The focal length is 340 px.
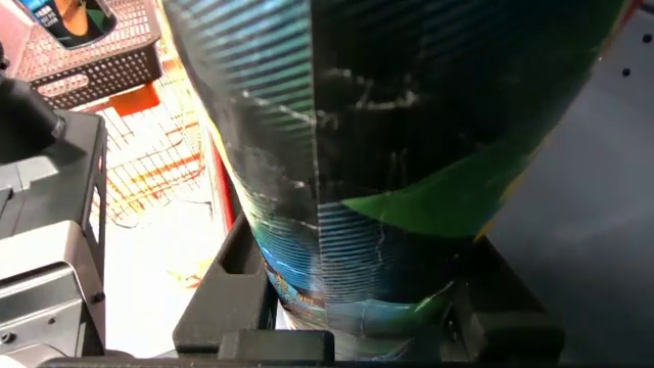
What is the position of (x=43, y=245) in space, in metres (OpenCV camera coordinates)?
(-0.270, 0.060, 0.317)

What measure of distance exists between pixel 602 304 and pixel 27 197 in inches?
19.48

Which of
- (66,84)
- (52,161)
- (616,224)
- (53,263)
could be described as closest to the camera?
(616,224)

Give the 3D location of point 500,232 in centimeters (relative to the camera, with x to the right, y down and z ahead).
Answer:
(10.1, 2.9, 19.8)

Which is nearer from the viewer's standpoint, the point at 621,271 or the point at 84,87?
the point at 621,271

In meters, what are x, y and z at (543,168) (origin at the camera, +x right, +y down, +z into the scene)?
(0.142, -0.010, 0.223)

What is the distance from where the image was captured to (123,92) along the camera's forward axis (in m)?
0.578

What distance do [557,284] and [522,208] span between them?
0.162ft

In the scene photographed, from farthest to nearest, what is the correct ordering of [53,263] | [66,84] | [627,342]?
[66,84] > [53,263] > [627,342]

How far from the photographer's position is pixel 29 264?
0.304m

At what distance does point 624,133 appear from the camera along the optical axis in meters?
0.236

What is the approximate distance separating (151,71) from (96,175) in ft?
0.818

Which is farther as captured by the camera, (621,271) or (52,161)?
(52,161)

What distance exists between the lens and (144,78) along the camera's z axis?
57.0cm

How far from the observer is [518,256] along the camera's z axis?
0.185 metres

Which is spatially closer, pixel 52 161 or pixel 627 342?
pixel 627 342

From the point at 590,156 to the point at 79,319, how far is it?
1.369ft

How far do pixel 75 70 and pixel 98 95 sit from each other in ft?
0.165

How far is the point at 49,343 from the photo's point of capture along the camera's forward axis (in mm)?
275

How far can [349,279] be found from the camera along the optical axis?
0.220 ft

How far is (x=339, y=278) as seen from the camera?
0.067 meters

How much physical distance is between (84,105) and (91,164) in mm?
258

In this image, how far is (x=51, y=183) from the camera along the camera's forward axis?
37.0 centimetres
